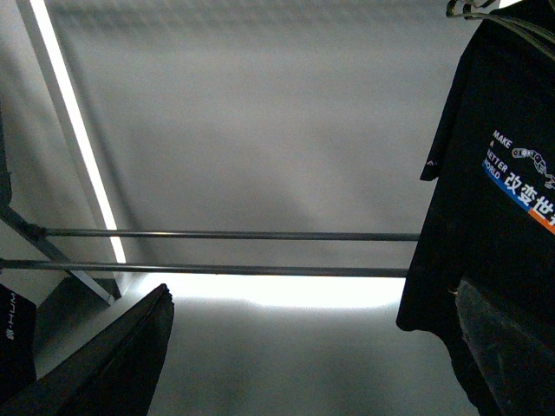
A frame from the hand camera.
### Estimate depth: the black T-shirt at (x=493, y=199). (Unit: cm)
61.4

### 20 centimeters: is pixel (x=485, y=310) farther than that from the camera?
No.

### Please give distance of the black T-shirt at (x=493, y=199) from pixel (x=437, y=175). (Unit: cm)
11.9

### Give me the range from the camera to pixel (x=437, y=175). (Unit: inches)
27.6

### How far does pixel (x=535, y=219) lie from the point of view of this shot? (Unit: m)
0.529

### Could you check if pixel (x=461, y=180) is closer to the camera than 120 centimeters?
Yes.

